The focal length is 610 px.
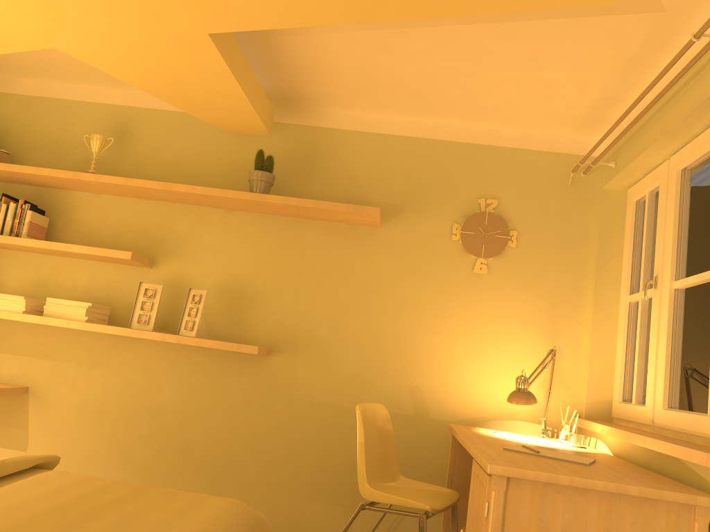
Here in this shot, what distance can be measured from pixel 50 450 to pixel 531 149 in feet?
10.5

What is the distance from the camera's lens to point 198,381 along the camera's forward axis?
3.43m

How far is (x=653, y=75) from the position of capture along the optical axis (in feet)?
9.01

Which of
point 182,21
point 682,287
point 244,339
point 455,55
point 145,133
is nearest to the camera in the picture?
point 182,21

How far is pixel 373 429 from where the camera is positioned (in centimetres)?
286

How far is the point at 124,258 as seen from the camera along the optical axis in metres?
3.26

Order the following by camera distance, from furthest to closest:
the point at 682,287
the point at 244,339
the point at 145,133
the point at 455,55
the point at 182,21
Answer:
the point at 145,133 > the point at 244,339 > the point at 455,55 > the point at 682,287 > the point at 182,21

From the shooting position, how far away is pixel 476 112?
338 centimetres

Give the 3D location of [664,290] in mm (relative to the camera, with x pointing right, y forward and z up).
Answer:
(1376, 2732, -109)

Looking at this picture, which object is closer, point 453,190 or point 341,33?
point 341,33

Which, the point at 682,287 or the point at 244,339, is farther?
the point at 244,339

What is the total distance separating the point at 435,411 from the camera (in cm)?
332

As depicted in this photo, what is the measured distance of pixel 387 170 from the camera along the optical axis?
3563 millimetres

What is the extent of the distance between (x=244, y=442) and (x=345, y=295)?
3.20 ft

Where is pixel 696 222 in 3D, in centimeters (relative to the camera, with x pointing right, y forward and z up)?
(143, 257, 18)

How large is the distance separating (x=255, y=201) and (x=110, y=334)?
1155 millimetres

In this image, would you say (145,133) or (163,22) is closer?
(163,22)

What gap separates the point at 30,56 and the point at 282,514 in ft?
9.51

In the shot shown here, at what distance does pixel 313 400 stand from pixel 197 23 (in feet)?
6.52

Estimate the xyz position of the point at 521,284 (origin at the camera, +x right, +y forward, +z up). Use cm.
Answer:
(92, 341, -10)

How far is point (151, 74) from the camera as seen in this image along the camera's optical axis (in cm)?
288

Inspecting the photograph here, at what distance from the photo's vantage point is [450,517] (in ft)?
10.1

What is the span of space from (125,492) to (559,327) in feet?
7.63
